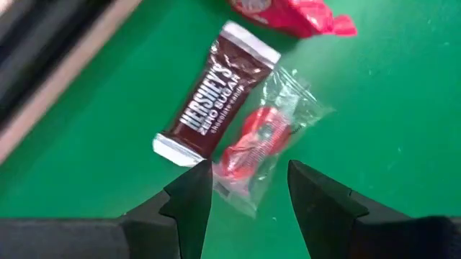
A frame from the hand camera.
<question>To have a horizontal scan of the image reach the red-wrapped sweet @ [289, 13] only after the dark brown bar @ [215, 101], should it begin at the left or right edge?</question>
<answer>left</answer>
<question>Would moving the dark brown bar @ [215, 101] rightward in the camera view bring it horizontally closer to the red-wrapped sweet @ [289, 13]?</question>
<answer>yes</answer>
